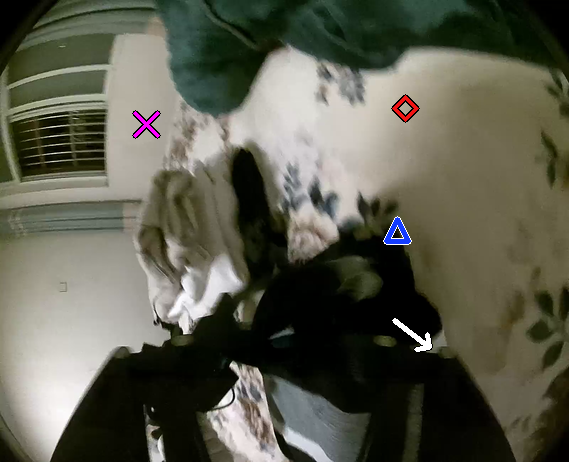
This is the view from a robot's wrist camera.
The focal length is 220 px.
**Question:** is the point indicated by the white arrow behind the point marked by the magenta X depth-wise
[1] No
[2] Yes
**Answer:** [1] No

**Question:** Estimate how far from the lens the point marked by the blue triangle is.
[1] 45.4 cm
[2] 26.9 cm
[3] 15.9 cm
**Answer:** [3] 15.9 cm

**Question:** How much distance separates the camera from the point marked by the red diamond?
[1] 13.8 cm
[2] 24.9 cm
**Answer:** [1] 13.8 cm

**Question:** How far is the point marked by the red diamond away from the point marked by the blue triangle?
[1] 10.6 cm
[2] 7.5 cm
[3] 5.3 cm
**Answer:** [1] 10.6 cm

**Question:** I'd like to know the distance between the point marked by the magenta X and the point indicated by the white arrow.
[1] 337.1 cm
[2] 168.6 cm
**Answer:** [2] 168.6 cm

